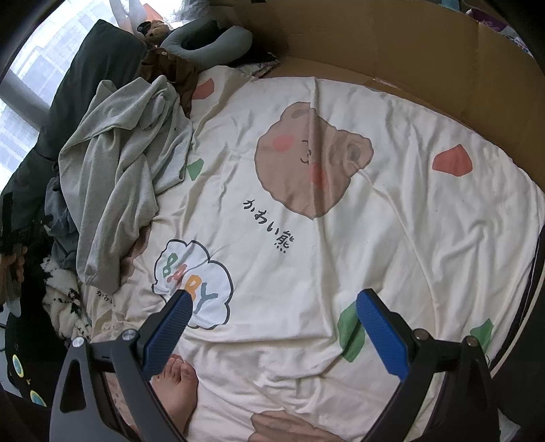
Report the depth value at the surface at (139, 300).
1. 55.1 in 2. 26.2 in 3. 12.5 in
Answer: 3. 12.5 in
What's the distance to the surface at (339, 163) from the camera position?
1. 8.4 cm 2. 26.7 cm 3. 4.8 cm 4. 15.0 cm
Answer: 2. 26.7 cm
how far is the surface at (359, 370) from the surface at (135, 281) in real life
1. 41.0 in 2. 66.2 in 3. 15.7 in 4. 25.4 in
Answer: 3. 15.7 in
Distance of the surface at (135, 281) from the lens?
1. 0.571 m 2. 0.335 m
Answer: 2. 0.335 m
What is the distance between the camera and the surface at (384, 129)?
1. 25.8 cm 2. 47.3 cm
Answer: 1. 25.8 cm
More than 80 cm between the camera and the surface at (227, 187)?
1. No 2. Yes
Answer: 1. No
